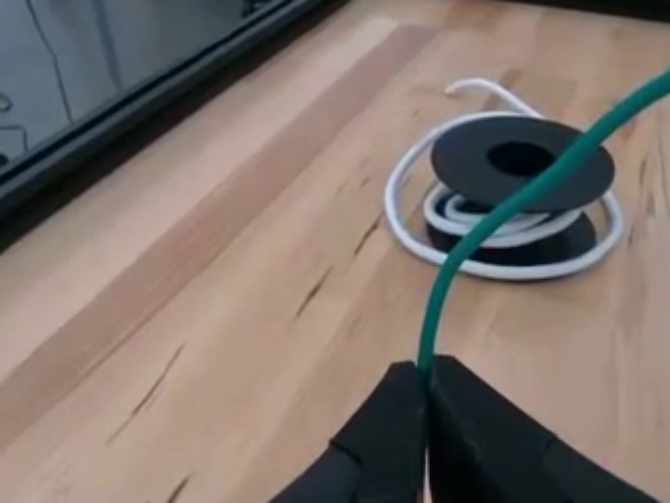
Looking at this photo, what's the depth of the surface at (0,104)?
Options: 1598.8 centimetres | 205.7 centimetres | 807.2 centimetres | 407.5 centimetres

205.7 centimetres

Camera-to-surface at (171,259) range?
Options: 12.6 centimetres | 25.3 centimetres

25.3 centimetres

Between the surface at (171,259) and the surface at (267,166), how far is it?
Options: 15.9 centimetres | 33.7 centimetres | 7.5 centimetres | 71.5 centimetres

7.5 centimetres

Work out whether the surface at (507,368) or the surface at (490,442) is the more distant one.
Options: the surface at (490,442) | the surface at (507,368)

the surface at (507,368)

